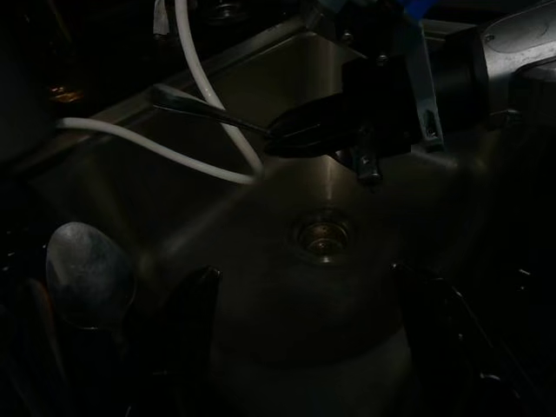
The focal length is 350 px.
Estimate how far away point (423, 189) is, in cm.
53.9
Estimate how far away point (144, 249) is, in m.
0.447
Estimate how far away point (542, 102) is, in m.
0.168
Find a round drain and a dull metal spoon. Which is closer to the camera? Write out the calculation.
Round drain: at (323, 235), depth ≈ 51.1 cm
Dull metal spoon: at (87, 269), depth ≈ 18.7 cm
Depths: 18.7 < 51.1
Closer: dull metal spoon
